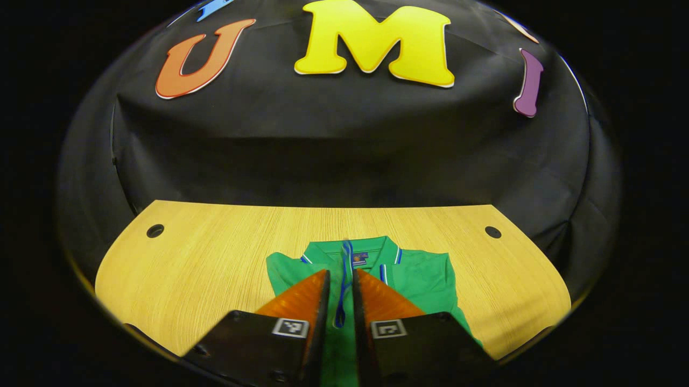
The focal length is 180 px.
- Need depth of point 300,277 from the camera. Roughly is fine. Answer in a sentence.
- That's 20 centimetres.
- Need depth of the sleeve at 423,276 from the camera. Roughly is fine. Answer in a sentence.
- That's 20 centimetres.
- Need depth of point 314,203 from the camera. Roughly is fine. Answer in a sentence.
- That's 39 centimetres.
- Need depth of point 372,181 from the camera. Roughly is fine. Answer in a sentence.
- That's 37 centimetres.
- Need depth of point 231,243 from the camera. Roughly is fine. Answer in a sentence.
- That's 25 centimetres.
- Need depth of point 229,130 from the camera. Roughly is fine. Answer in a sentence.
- That's 27 centimetres.
